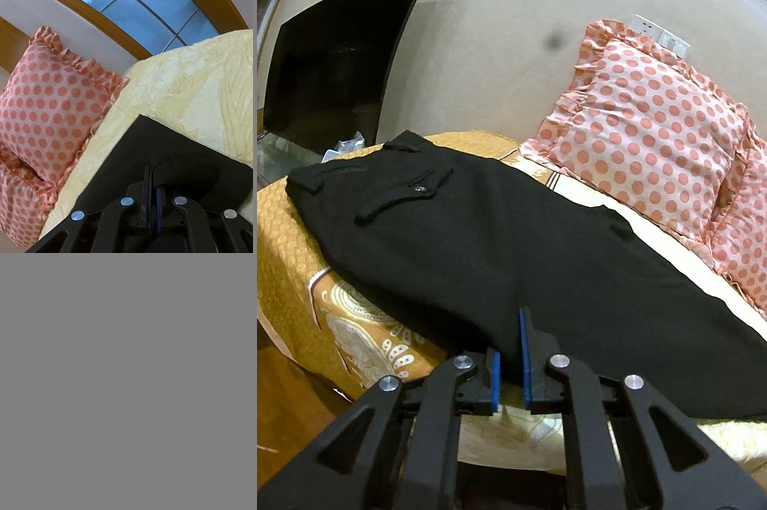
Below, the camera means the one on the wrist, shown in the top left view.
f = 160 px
From the look of it, the bed near column 205, row 85 is 158 mm from the camera.
In this photo, of point column 58, row 199 and point column 162, row 60, the one closer to the camera is point column 162, row 60.
Measured from the camera, point column 234, row 4 is 788 mm away.
Of point column 227, row 54 and point column 36, row 139, nearest the camera position is point column 227, row 54.
For point column 66, row 69 versus point column 141, row 103, the deeper object is point column 66, row 69.
The distance from point column 58, row 199 to the bed near column 205, row 85 is 494 mm.
Point column 141, row 103 and point column 36, row 139 sit about 341 mm from each other.
